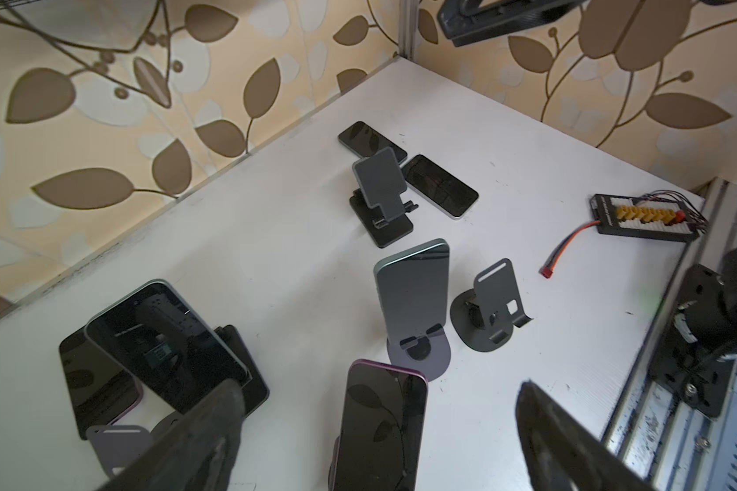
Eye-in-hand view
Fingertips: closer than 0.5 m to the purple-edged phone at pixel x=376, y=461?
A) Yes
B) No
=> A
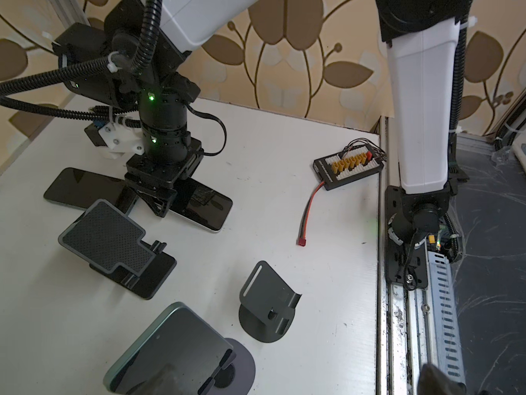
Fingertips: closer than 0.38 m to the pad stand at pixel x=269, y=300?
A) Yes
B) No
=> A
